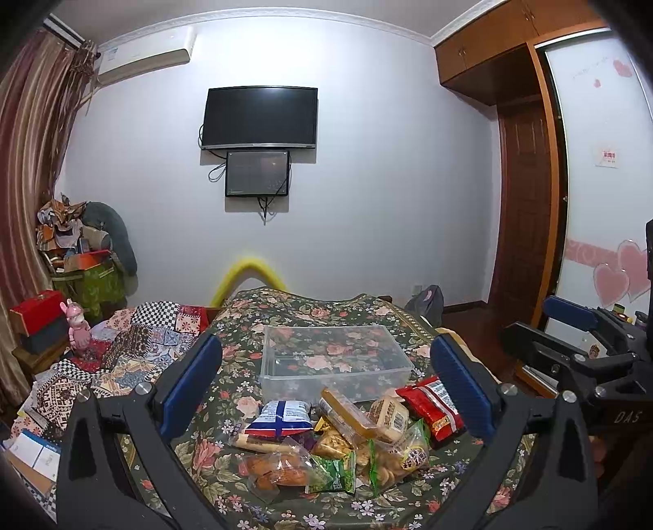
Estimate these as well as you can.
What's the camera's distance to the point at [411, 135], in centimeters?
Approx. 161.7 centimeters.
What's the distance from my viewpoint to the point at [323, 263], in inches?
Approx. 67.3 inches.
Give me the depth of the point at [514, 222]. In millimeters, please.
Approx. 1717 millimeters.
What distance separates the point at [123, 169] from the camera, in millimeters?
Approx. 1222 millimeters.
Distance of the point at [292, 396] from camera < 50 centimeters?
Yes.
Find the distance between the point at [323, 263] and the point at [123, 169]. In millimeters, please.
Approx. 1617 millimeters.
